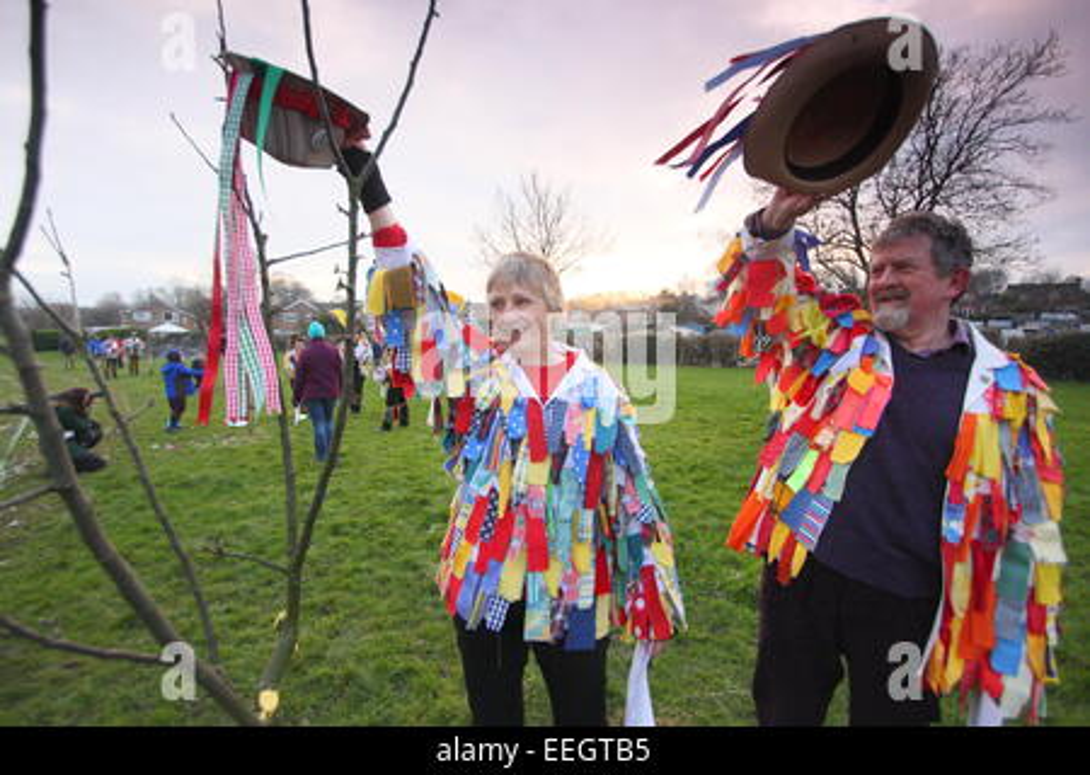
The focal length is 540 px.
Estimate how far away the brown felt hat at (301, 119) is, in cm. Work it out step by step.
Opposite edges: (223, 59), (368, 132)
True size ≈ 34.1 cm
Apparent size = √((368 - 223)² + (132 - 59)²) = 162 px
Distance = focal length × true size / apparent size = 540 × 34.1 / 162 = 113.7 cm
